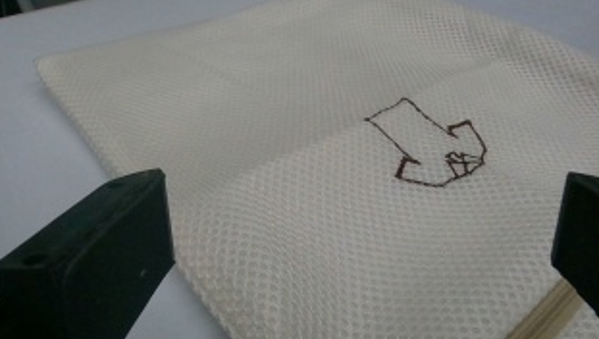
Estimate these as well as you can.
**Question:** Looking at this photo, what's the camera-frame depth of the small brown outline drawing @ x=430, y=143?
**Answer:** About 213 millimetres

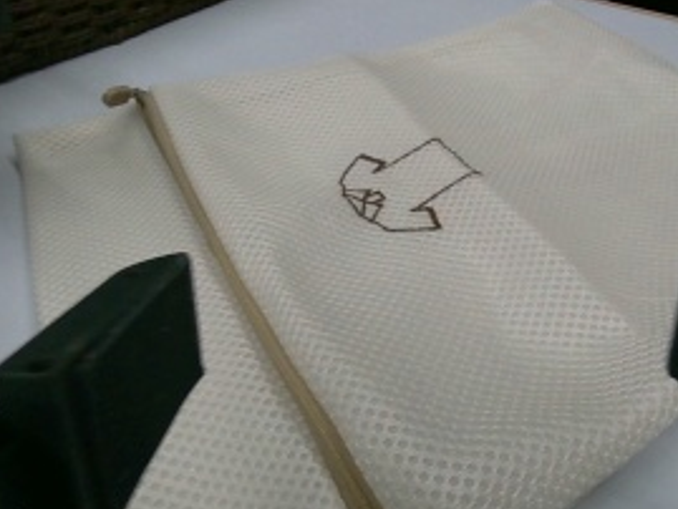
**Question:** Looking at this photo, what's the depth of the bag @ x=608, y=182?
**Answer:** About 253 millimetres

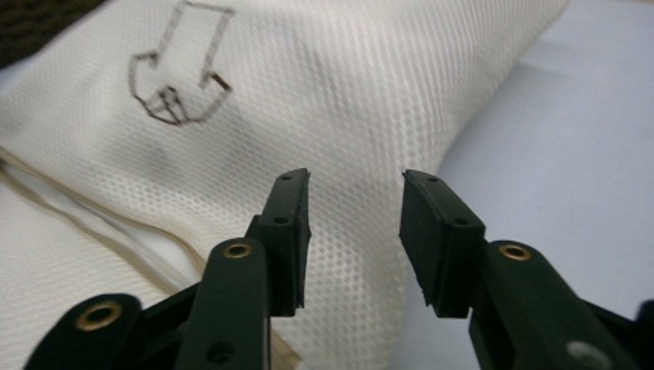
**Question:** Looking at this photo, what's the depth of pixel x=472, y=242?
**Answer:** About 72 millimetres

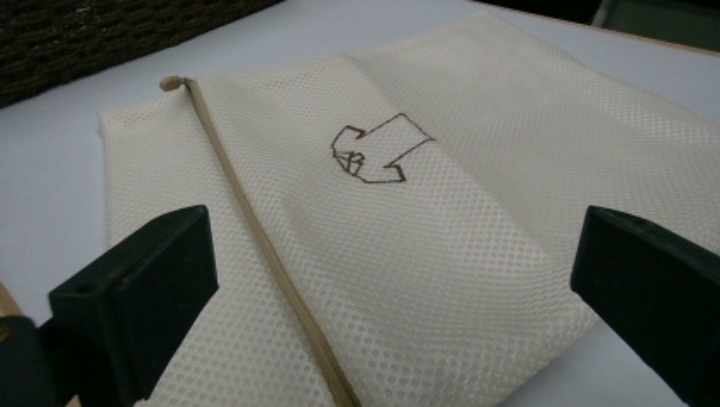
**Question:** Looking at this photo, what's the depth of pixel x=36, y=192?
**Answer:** About 223 millimetres

